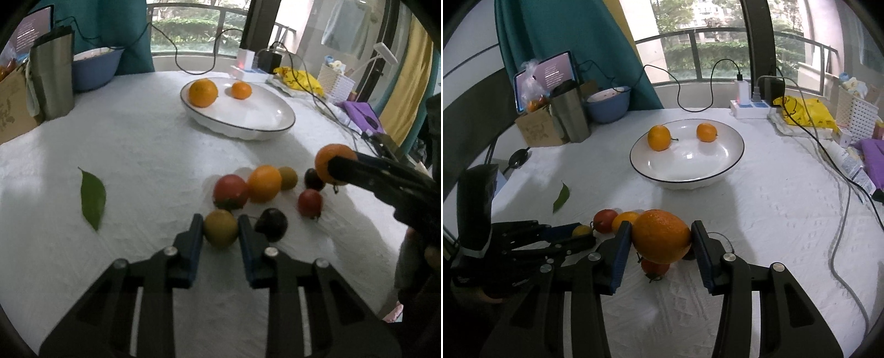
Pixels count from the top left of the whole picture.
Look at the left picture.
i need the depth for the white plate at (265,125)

235mm

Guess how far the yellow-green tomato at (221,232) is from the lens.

105mm

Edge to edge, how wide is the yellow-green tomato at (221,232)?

25mm

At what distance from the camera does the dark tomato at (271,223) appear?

120mm

